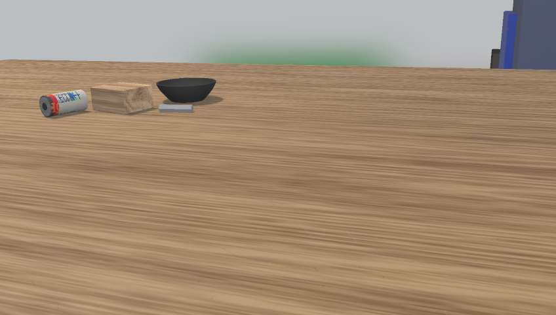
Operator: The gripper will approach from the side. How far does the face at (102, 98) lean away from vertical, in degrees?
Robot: 0°.
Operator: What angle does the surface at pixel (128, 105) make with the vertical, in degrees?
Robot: 0°.
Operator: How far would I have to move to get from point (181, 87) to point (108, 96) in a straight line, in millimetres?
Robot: 91 mm.
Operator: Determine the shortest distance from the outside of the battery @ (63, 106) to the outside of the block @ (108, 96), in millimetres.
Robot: 7 mm.
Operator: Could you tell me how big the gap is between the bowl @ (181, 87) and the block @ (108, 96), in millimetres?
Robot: 22 mm.
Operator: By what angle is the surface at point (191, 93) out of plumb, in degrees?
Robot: 36°.
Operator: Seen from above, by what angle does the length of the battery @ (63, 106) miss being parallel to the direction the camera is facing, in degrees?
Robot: 38°.
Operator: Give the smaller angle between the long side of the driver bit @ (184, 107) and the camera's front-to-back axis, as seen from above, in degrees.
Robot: 81°.
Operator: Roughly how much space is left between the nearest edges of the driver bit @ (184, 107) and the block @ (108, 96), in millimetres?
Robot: 24 mm.
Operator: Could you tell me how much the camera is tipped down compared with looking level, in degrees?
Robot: 16°.
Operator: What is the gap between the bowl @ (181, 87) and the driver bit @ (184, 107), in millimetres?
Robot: 39 mm.
